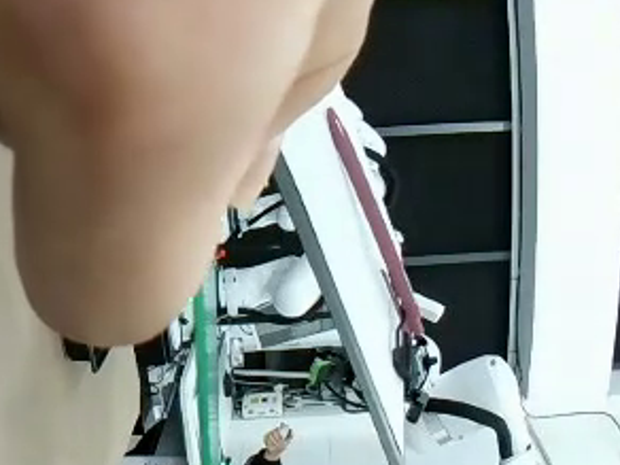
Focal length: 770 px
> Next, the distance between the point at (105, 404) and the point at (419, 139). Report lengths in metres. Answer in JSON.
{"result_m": 4.10}
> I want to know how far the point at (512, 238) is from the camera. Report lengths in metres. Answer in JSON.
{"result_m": 4.91}
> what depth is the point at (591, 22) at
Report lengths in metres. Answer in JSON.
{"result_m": 4.27}
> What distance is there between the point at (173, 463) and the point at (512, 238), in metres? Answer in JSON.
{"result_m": 3.39}
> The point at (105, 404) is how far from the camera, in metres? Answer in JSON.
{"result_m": 0.82}
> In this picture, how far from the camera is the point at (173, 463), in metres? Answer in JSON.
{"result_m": 2.04}
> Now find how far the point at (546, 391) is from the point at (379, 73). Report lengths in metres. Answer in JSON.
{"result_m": 2.34}
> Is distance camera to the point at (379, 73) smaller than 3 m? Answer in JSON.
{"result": false}
